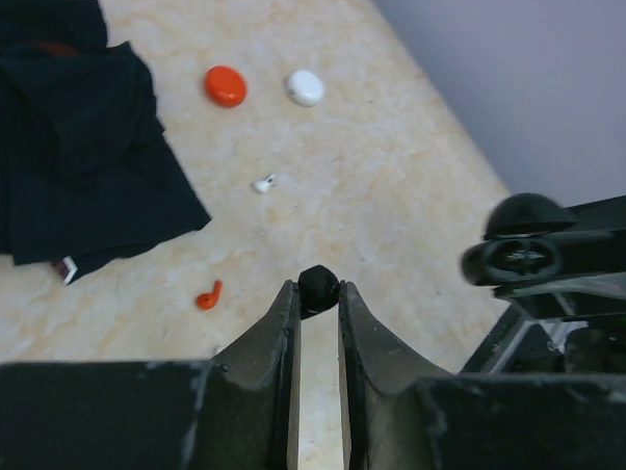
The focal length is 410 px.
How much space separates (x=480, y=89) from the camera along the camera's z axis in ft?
2.303

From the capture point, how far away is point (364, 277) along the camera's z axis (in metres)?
0.471

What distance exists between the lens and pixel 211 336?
0.363 m

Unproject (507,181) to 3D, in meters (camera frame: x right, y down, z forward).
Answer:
(0.343, -0.094, 0.706)

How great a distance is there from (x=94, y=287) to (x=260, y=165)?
21.3cm

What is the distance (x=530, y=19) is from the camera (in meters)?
0.610

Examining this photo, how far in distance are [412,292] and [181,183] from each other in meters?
0.296

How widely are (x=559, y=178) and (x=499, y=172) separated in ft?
0.314

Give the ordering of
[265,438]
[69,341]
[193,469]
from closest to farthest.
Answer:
[193,469] → [265,438] → [69,341]

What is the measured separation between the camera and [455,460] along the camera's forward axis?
3.0cm

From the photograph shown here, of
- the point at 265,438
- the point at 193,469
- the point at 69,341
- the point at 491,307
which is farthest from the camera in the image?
the point at 491,307

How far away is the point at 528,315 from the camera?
245mm

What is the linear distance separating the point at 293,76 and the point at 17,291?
1.248ft

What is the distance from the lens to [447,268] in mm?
544

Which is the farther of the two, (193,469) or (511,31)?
(511,31)

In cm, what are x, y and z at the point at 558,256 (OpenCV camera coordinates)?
(12.0, 1.0, 19.4)

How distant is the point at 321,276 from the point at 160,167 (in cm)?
28.5

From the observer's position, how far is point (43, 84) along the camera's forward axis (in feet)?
1.000

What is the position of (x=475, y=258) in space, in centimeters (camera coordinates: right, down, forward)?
(7.6, 1.1, 18.7)

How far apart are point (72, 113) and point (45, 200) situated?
2.62 inches

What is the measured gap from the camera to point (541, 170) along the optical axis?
0.688 metres

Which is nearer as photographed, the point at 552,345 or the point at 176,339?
the point at 176,339
